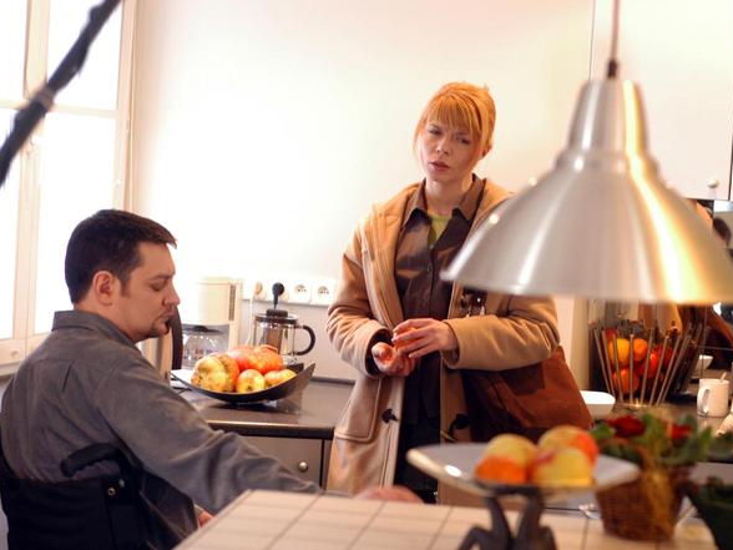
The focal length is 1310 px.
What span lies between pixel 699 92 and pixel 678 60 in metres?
0.11

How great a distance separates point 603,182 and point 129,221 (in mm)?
1385

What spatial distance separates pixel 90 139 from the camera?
152 inches

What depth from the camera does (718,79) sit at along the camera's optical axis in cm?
350

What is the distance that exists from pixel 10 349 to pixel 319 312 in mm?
895

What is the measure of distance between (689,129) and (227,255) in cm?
140

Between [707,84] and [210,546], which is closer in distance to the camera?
[210,546]

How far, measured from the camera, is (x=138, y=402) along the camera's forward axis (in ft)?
7.35

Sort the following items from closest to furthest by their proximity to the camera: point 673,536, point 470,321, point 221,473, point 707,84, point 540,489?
point 540,489, point 673,536, point 221,473, point 470,321, point 707,84

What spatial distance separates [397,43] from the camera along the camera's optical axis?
378cm

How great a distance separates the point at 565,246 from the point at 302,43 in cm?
270

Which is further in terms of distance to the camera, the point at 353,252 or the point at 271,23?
the point at 271,23

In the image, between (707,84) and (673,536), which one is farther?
(707,84)

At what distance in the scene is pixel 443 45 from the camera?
376 cm

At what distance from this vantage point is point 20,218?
140 inches

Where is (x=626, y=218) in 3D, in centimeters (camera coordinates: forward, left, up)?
(128, -26, 6)

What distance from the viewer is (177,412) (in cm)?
226

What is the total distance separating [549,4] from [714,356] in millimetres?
1122

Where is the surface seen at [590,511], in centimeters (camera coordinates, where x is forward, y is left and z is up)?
(236, -41, -43)

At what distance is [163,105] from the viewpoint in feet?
13.0

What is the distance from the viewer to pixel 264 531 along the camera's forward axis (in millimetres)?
1792

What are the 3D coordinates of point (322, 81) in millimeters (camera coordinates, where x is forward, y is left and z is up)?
(3844, 130, 569)

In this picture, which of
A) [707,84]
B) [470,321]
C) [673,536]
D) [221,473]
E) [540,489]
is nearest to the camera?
[540,489]
